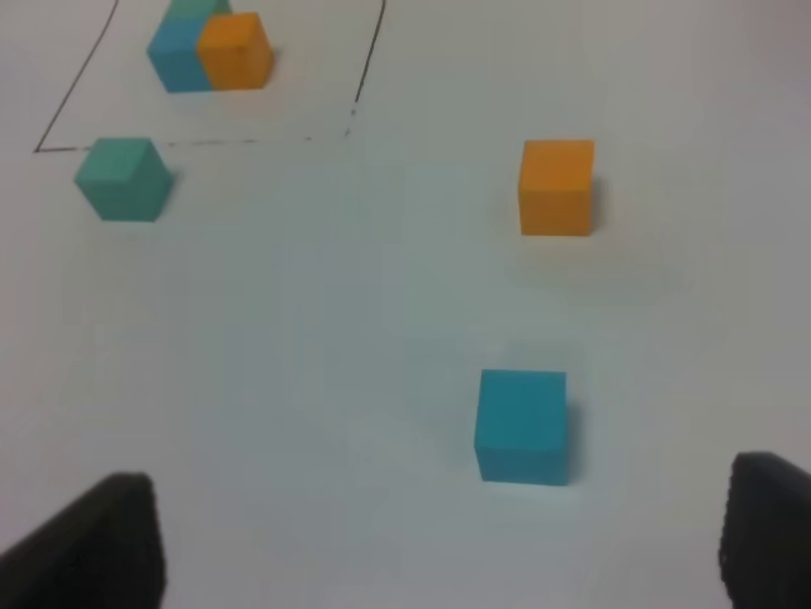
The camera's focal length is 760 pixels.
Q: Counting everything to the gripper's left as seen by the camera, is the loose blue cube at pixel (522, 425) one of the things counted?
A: no
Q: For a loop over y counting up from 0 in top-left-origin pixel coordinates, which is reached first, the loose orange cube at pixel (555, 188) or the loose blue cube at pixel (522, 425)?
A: the loose orange cube
